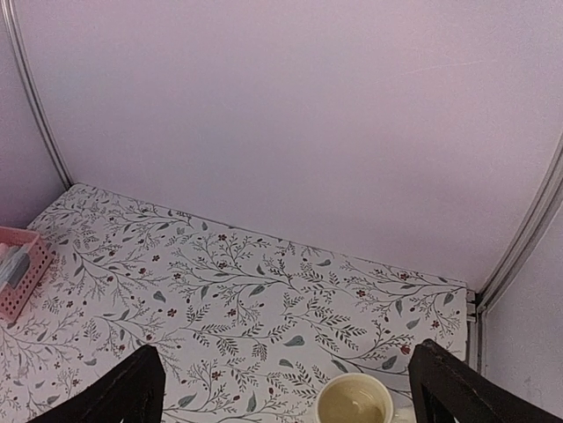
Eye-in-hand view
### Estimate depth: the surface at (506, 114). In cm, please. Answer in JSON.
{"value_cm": 29.8}

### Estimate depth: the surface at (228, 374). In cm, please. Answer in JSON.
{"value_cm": 39.0}

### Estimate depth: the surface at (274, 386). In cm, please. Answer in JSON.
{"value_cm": 37.6}

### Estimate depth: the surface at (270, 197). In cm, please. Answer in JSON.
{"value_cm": 54.6}

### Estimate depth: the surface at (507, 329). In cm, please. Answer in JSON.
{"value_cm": 37.4}

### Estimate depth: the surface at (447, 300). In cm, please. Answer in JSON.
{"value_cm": 46.2}

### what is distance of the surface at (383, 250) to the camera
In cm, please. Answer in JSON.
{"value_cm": 51.8}

